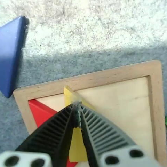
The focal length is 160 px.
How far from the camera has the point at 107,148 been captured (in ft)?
0.266

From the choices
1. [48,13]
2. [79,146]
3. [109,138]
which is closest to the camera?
[109,138]

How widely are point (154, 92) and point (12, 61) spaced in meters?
0.117

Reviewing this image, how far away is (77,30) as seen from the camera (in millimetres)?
125

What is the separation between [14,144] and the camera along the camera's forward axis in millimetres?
163

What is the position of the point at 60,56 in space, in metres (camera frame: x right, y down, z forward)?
(-0.019, -0.022, 0.132)

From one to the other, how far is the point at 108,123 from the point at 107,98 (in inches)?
1.66

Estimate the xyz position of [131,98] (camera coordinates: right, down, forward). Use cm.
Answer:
(4.3, 1.3, 14.0)

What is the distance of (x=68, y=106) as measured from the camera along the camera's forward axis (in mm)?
126

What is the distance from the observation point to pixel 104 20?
12.2 cm

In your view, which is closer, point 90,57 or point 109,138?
point 109,138

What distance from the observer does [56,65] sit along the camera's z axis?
5.29 inches

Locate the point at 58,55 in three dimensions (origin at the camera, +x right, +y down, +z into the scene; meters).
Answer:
(-0.021, -0.024, 0.131)

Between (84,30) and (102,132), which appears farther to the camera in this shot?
(84,30)

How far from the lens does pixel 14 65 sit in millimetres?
127

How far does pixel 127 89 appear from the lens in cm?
13.8

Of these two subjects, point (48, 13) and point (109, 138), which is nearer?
point (109, 138)

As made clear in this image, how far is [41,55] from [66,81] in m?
0.031

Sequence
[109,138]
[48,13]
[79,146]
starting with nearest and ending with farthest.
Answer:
[109,138]
[48,13]
[79,146]

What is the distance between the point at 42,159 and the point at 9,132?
10.2 cm

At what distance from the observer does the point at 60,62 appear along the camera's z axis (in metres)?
0.133
